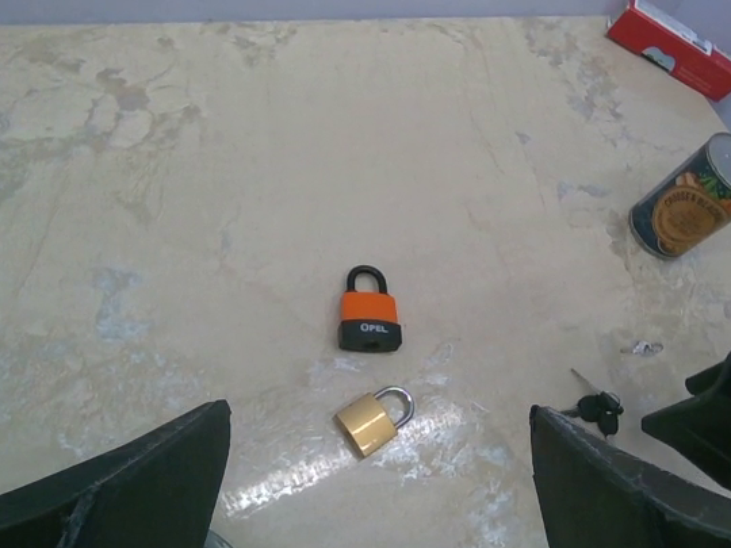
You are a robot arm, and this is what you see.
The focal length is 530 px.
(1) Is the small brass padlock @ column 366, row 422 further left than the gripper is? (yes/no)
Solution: Yes.
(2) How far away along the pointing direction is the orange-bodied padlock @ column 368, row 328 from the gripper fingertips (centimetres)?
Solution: Approximately 17.7 centimetres.
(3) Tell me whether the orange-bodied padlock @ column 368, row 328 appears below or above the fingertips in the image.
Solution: Above.
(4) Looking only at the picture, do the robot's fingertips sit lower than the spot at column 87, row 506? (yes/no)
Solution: No.
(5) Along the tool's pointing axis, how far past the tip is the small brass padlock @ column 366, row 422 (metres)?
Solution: Approximately 0.116 metres.
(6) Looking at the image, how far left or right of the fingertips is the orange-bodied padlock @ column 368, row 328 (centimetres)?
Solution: 1.8 centimetres to the left.
